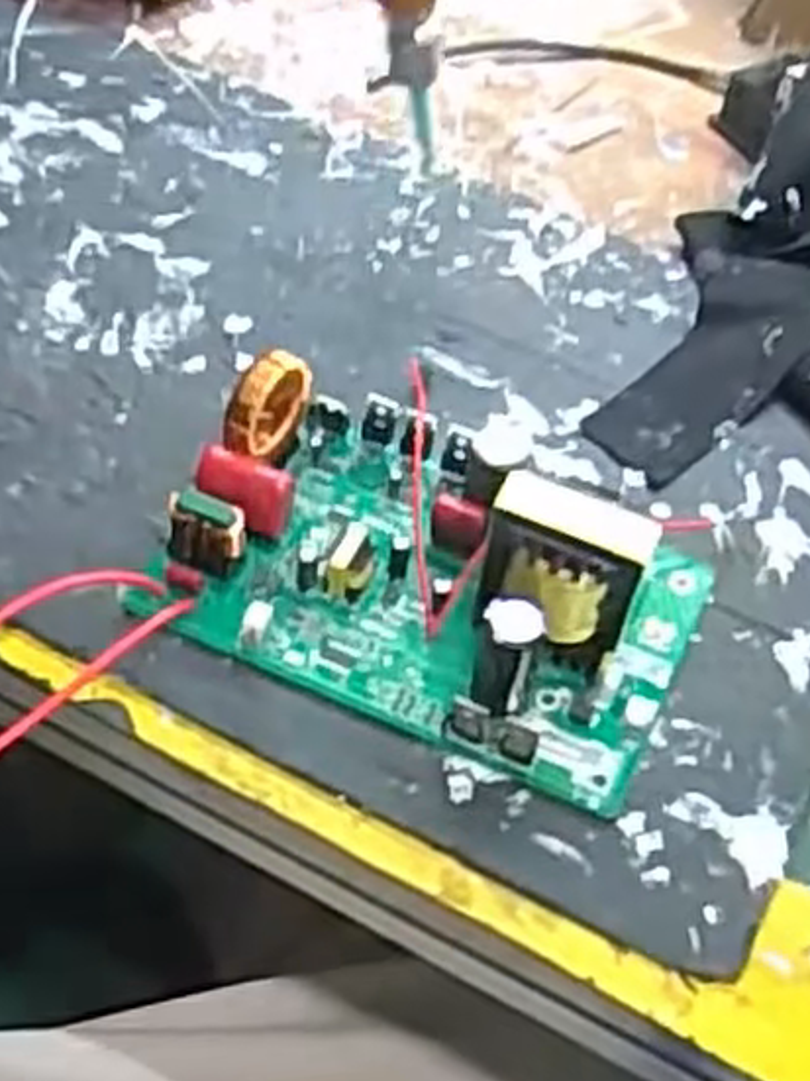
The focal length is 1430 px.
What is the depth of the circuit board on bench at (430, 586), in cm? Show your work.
Edge pixels: (195, 461), (677, 669)
True span ≈ 14.5 cm
Span in the image = sqrt((677 - 195)^2 + (669 - 461)^2) = 525 px
Depth = focal length * true span / span in the image = 1430 * 14.5 / 525 = 39.5 cm
